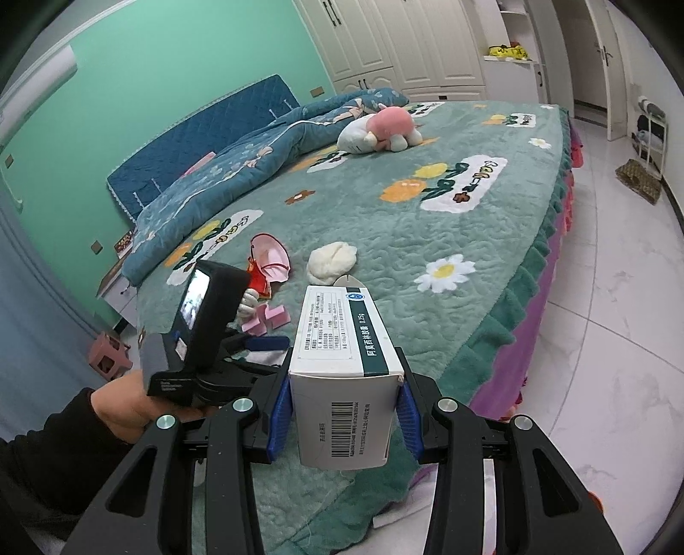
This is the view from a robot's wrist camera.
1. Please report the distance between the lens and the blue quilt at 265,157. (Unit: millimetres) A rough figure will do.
902 millimetres
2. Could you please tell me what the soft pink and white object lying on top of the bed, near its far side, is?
A plush toy
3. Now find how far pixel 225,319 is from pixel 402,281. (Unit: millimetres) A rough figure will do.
215 millimetres
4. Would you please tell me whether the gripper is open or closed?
Partly open, closed around a box
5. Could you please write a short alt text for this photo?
A wide-angle view of a bedroom with green walls, where a gripper is at work beside a bed with a floral cover.
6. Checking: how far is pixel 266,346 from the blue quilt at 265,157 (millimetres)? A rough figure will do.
862 millimetres
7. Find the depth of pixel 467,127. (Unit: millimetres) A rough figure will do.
654 millimetres
